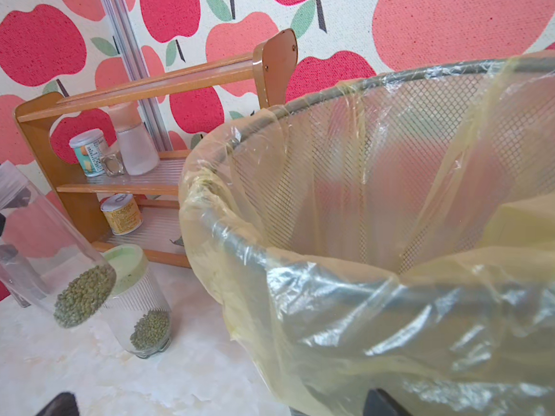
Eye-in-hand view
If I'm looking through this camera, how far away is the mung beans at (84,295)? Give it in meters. I'd say 0.225 meters.
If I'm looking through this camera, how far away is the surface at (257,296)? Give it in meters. I'd say 0.128 meters.
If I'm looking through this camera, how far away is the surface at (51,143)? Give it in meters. I'd say 0.611 meters.
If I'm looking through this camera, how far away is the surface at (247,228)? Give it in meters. I'd say 0.150 meters.
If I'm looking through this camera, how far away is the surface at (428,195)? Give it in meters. I'd say 0.307 meters.
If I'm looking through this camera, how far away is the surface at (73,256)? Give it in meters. I'd say 0.221 meters.
